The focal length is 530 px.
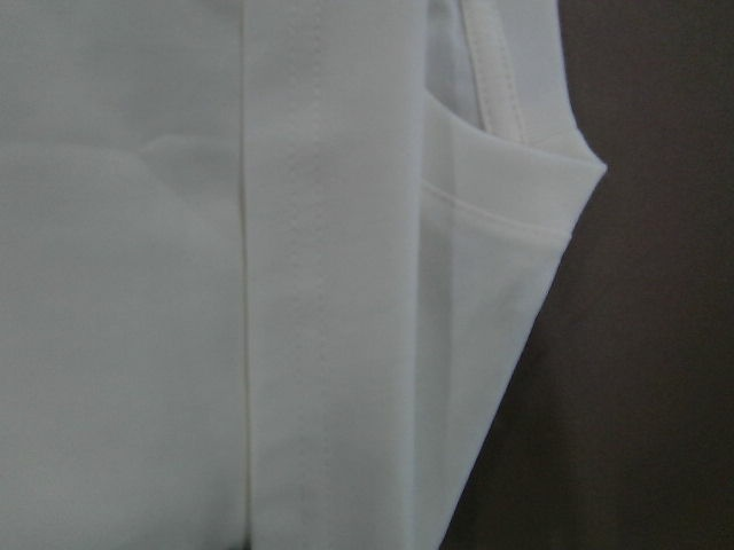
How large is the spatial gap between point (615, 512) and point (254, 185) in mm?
139

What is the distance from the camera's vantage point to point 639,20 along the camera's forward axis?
15.7 cm

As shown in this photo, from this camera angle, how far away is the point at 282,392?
0.456ft

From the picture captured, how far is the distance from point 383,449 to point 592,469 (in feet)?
0.21

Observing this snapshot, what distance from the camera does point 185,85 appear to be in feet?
0.45

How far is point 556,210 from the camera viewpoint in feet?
0.50

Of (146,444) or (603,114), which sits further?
(603,114)

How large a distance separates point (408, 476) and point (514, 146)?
0.316 feet

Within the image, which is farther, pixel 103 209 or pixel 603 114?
pixel 603 114

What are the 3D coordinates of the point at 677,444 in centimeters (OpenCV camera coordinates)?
(9.2, 5.1, 15.7)

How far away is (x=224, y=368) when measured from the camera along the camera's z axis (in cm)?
13.8

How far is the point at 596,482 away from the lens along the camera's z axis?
15.4 cm

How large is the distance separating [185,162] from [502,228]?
0.09 meters

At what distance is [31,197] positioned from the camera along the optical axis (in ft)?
0.43

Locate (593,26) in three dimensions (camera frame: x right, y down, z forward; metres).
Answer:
(0.066, -0.072, 0.155)

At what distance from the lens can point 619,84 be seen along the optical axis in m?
0.16

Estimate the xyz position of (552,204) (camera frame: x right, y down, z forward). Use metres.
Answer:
(0.053, -0.020, 0.152)

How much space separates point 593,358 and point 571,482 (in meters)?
0.04

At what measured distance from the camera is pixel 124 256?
13.5cm

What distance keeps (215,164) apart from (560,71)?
3.97 inches
